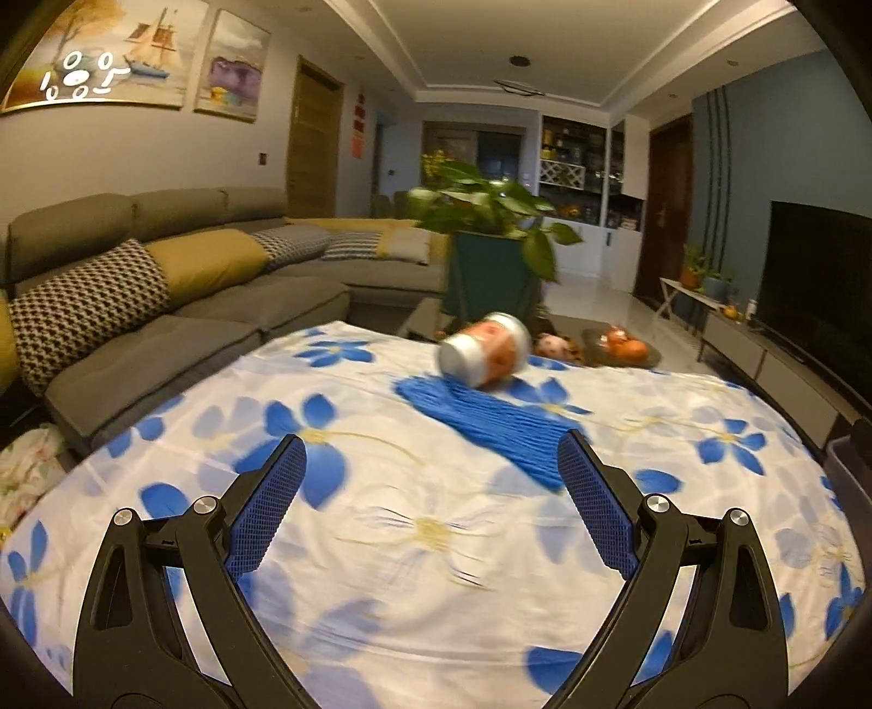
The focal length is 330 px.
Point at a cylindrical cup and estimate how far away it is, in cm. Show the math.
Pixel: (484, 349)
Edges: (445, 375), (527, 331)
Span in pixels = sqrt((527 - 445)**2 + (375 - 331)**2) = 93 px
Physical span ~ 9.9 cm
Depth = focal length * physical span / span in pixels = 330 * 9.9 / 93 = 35.1 cm
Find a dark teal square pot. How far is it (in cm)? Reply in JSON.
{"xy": [490, 272], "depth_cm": 51.5}
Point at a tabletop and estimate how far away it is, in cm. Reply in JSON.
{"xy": [425, 545], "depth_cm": 16.2}
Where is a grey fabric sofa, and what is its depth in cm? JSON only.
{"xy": [180, 305], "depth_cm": 102.9}
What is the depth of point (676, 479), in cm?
20.2
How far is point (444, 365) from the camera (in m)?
0.338
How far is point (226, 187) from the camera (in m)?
1.522
